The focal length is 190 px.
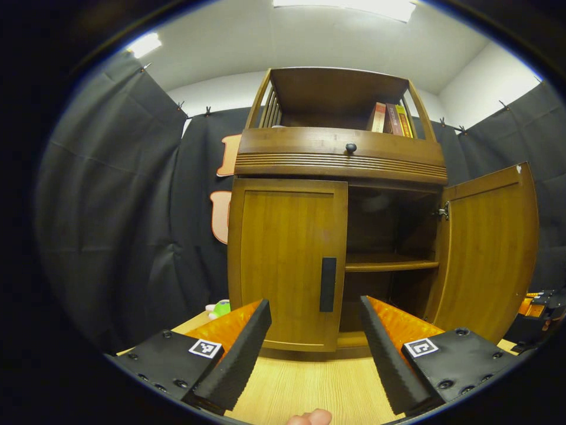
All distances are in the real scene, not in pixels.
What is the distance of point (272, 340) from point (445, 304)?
0.47m

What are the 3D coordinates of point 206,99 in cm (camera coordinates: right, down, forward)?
(-102.1, -156.5, 181.1)

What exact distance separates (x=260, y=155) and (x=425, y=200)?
0.52 metres

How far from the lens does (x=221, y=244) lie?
1021 millimetres

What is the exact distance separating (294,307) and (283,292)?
0.05 m

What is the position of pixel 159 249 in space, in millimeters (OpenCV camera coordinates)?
(-672, 217, 837)

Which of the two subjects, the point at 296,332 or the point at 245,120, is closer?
the point at 296,332

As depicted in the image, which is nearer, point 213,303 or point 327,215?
point 327,215

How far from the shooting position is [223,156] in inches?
41.58

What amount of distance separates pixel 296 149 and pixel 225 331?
1.462 feet

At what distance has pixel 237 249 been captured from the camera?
1.424ft

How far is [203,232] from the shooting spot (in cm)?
104.9

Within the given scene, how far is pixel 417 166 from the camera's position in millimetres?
382

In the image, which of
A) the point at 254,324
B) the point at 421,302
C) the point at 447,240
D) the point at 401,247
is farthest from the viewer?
the point at 401,247

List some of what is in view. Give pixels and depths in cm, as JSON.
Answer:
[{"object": "cabinet", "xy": [341, 160], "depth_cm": 42.3}, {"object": "shelf", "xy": [390, 263], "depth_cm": 42.3}]

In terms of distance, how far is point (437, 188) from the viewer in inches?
14.68

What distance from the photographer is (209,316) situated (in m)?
0.63

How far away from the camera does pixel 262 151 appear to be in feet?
1.50
